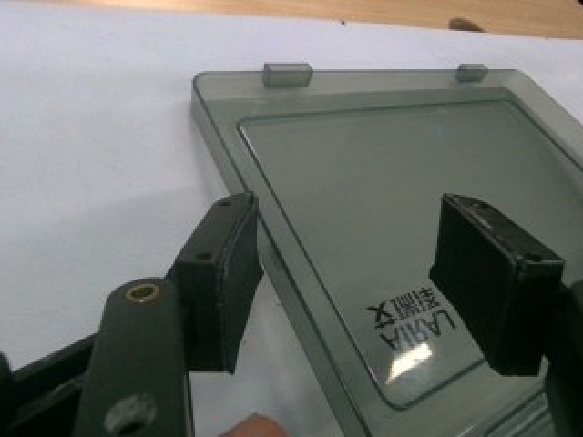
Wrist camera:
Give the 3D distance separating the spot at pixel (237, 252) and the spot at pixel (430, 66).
18.7 cm
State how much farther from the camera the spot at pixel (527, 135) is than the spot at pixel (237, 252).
13.8 cm
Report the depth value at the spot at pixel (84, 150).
12.3 cm
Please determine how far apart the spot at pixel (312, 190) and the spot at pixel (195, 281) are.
8.3 cm
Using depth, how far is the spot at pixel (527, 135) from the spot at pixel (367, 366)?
18.0 cm
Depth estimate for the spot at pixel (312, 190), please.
14.5 cm
